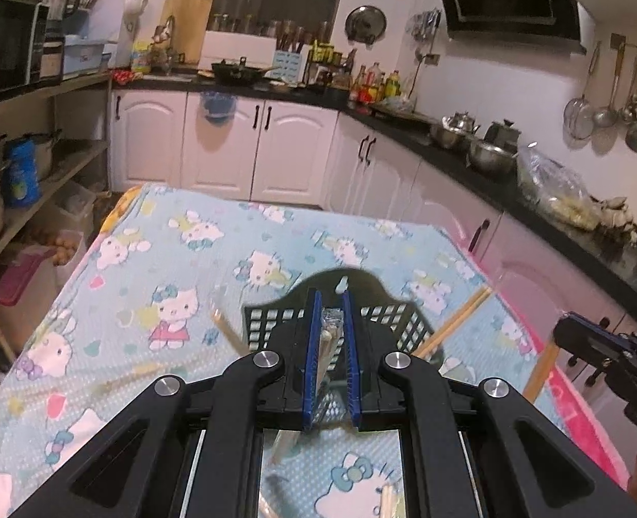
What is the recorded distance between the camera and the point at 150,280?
1.382ft

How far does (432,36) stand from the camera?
1.557 meters

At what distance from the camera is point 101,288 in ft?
1.237

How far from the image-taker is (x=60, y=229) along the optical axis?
38.34 inches

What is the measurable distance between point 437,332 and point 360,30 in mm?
2194

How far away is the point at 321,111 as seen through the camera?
1.559m

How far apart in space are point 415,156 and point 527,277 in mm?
575

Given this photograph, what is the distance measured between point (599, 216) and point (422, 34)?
5.714 ft

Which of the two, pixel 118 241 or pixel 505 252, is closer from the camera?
pixel 118 241

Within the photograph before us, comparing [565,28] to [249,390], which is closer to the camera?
[249,390]

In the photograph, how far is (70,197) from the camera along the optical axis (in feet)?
3.348

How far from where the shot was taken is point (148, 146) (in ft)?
4.636

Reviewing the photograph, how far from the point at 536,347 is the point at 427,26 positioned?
6.566 ft

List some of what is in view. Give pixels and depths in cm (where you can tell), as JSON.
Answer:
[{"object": "black basket", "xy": [271, 321]}, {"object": "cat-print cloth", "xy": [186, 255], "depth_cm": 49.2}]

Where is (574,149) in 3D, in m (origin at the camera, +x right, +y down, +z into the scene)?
(0.954, -0.374, 0.842)

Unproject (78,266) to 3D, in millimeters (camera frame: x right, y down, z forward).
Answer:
(-375, 25, 395)

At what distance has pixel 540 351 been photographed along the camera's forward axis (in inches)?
17.06

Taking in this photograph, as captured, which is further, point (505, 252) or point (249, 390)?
point (505, 252)
